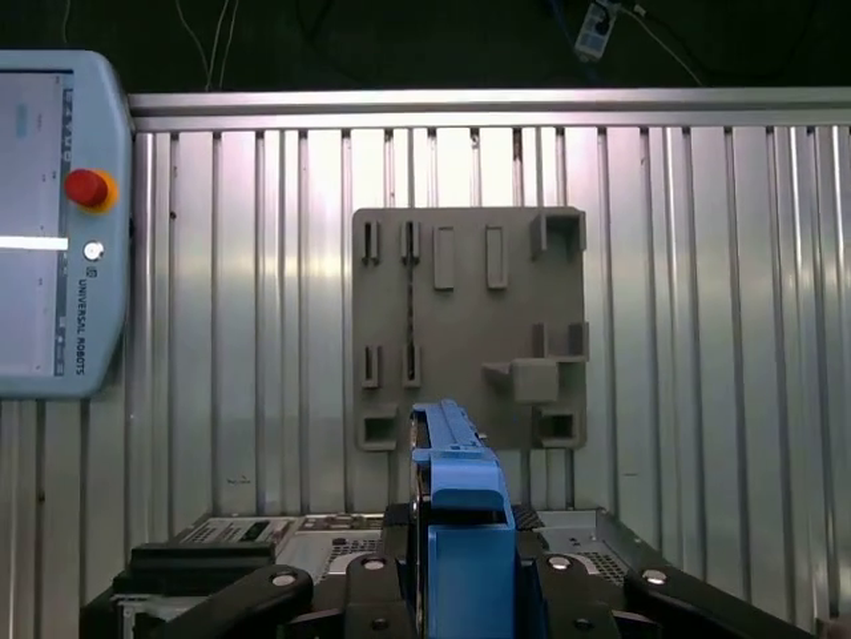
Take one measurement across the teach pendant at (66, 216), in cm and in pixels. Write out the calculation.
Physical size ≈ 29.6 cm
Edge pixels: (66, 51), (66, 397)
Apparent size = 397 - 51 = 346 px
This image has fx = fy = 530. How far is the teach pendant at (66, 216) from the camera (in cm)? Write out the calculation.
Depth = focal length · physical size / apparent size = 530 · 29.6 / 346 = 45.3 cm
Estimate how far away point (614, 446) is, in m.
0.478
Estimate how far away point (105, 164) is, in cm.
44.4
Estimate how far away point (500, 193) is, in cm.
48.9
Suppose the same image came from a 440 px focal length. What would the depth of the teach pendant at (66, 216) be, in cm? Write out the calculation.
Depth = focal length · physical size / apparent size = 440 · 29.6 / 346 = 37.6 cm
